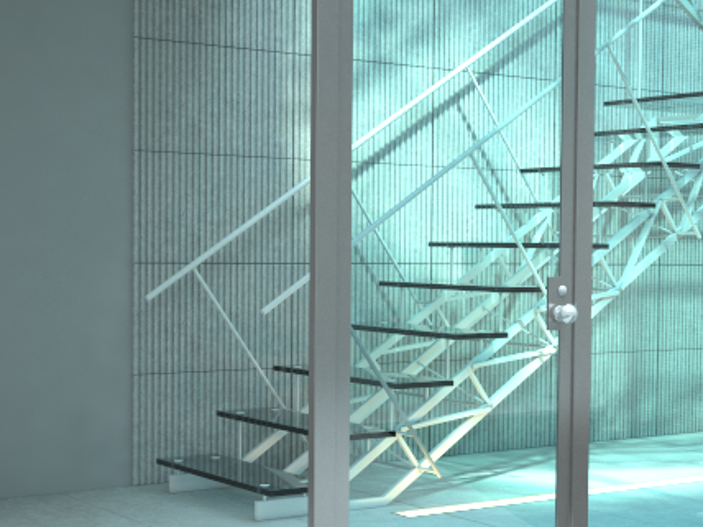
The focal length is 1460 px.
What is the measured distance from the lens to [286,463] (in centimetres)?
568

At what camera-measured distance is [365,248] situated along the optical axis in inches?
139

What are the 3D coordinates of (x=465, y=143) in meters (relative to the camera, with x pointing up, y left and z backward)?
(0.30, -0.29, -3.68)

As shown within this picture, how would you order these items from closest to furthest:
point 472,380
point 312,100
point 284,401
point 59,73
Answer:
point 312,100 → point 472,380 → point 59,73 → point 284,401

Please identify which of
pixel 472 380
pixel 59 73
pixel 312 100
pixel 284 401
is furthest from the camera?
pixel 284 401

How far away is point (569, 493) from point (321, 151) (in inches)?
46.6

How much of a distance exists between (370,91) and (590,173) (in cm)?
72

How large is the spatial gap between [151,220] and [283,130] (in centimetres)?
64

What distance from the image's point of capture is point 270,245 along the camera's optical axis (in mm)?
5632

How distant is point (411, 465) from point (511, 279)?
555 millimetres

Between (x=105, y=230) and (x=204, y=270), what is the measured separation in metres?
0.41

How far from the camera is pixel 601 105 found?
3.92m

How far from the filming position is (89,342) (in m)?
5.27

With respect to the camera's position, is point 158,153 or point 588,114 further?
point 158,153

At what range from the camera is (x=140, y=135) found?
535 cm

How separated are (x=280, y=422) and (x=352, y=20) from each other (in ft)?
6.33

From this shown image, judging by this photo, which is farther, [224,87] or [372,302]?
[224,87]

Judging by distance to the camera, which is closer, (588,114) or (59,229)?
(588,114)

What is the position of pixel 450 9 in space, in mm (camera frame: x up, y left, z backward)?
(636, -250, -3652)

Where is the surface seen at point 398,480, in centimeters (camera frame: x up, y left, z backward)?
(-54, -12, -359)

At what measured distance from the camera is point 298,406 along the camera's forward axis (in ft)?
17.9

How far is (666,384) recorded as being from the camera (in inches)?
160

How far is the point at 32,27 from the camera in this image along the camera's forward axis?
5.14m
